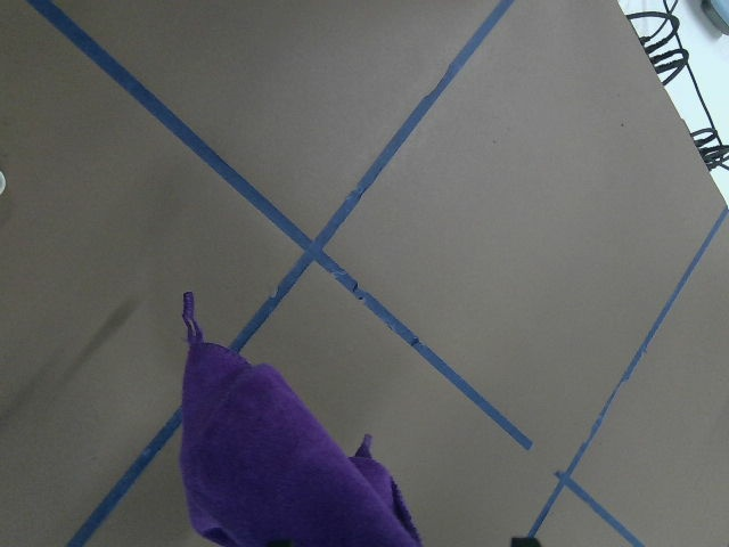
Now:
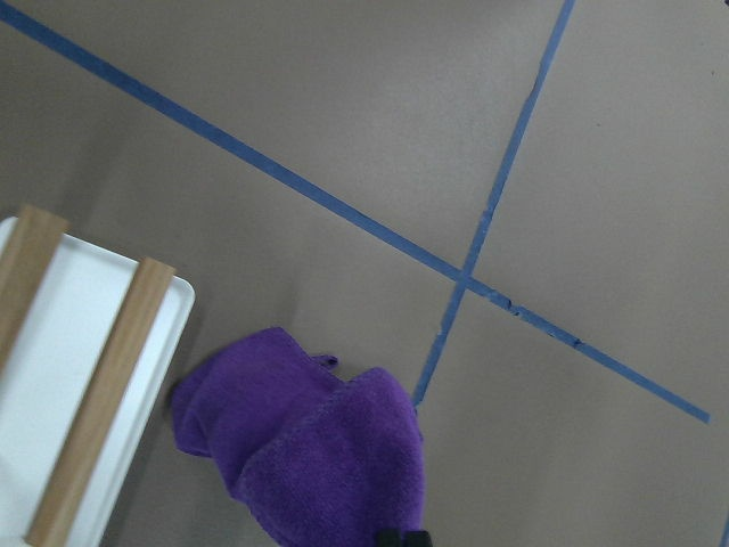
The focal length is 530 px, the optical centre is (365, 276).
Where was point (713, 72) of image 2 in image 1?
[622, 127]
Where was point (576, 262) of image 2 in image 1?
[435, 266]
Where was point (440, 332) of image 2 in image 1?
[275, 294]
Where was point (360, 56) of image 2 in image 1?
[260, 3]
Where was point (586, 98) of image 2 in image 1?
[486, 114]
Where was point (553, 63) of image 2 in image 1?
[461, 70]
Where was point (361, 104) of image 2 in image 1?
[249, 50]
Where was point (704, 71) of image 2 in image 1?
[613, 123]
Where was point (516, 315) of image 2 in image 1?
[359, 299]
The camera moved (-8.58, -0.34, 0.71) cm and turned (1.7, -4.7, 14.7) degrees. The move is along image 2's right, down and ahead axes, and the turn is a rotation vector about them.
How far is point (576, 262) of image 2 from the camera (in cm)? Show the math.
Match in image 1: (435, 266)
Lens distortion: small
Without the rotation = (435, 266) rotated by (-1.7, 4.7, -14.7) degrees = (476, 258)
Parallax in x = 476 - 576 = -100 px
Pixels from centre = 476 - 365 = 111 px
Depth = (focal length · move right - pixels from centre · move ahead) / parallax = (530 · (-8.58) - 111 · 0.71) / (-100) = (-4547.4 - 78.81) / (-100) = -4626.21 / (-100) = 46.3 cm
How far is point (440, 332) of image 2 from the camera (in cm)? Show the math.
Match in image 1: (275, 294)
Lens distortion: small
Without the rotation = (275, 294) rotated by (-1.7, 4.7, -14.7) degrees = (328, 326)
Parallax in x = 328 - 440 = -112 px
Pixels from centre = 328 - 365 = -37 px
Depth = (focal length · move right - pixels from centre · move ahead) / parallax = (530 · (-8.58) - (-37) · 0.71) / (-112) = (-4547.4 - (-26.27)) / (-112) = -4521.13 / (-112) = 40.4 cm
